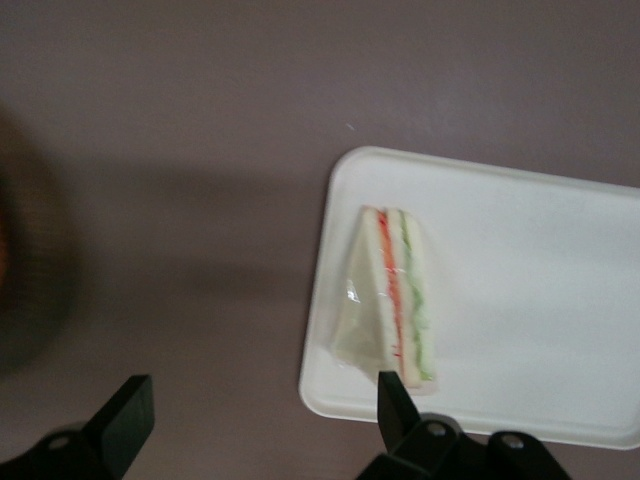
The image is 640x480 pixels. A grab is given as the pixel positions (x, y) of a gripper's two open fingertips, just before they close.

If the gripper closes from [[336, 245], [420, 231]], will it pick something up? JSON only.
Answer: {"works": false, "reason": "slips"}

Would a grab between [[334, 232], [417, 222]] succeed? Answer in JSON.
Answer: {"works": false, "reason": "slips"}

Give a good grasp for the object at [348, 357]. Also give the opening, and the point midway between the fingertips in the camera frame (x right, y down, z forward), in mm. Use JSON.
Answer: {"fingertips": [[351, 376], [443, 366]], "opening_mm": 73, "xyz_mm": [60, 101, 310]}

